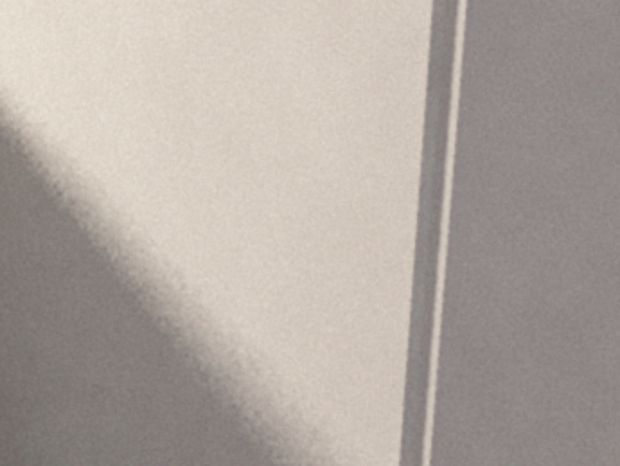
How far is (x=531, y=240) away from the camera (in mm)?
354

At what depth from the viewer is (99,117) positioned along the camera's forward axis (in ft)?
1.591

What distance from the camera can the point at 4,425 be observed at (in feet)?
2.024

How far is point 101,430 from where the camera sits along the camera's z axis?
525 mm

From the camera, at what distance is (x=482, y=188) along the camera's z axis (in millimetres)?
341

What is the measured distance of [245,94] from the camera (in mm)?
401
